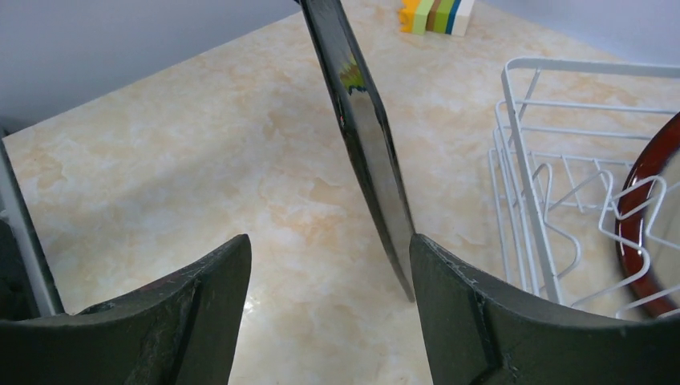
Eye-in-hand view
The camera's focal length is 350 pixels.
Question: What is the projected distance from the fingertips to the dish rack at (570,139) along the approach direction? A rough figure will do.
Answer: 22 cm

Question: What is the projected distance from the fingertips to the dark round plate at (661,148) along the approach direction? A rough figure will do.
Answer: 13 cm

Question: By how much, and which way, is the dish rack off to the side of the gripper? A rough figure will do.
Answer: 27 cm right

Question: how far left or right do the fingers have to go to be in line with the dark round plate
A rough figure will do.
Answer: 27 cm right

